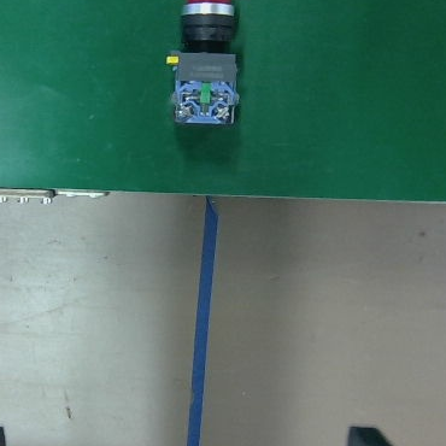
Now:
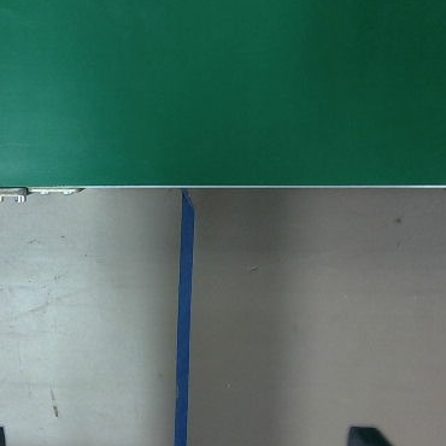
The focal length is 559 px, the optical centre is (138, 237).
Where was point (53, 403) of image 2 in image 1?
[66, 404]
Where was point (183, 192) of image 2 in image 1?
[208, 199]
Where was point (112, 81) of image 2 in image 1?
[145, 85]
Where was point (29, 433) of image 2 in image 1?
[41, 434]
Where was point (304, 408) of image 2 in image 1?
[318, 418]
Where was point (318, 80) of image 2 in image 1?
[354, 91]
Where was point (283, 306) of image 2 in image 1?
[303, 316]
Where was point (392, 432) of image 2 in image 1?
[401, 441]
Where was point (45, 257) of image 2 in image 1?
[64, 258]
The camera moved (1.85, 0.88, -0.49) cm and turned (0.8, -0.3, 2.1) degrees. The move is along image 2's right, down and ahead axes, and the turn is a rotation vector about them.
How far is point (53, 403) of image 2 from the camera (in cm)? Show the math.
Same point in image 1: (66, 404)
Lens distortion: small
Corrected for the turn = (66, 404) rotated by (-0.8, 0.3, -2.1) degrees = (75, 415)
Disparity in x = 75 - 53 = 22 px
Pixels from centre = 75 - 138 = -63 px
Depth = (focal length * move right - pixels from centre * move ahead) / disparity = (559 * 1.85 - (-63) * (-0.49)) / 22 = (1034.15 - 30.87) / 22 = 1003.28 / 22 = 45.6 cm
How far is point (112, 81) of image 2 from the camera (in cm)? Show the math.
Same point in image 1: (145, 85)
Lens distortion: small
Corrected for the turn = (145, 85) rotated by (-0.8, 0.3, -2.1) degrees = (142, 93)
Disparity in x = 142 - 112 = 30 px
Pixels from centre = 142 - 138 = 4 px
Depth = (focal length * move right - pixels from centre * move ahead) / disparity = (559 * 1.85 - 4 * (-0.49)) / 30 = (1034.15 - (-1.96)) / 30 = 1036.11 / 30 = 34.5 cm
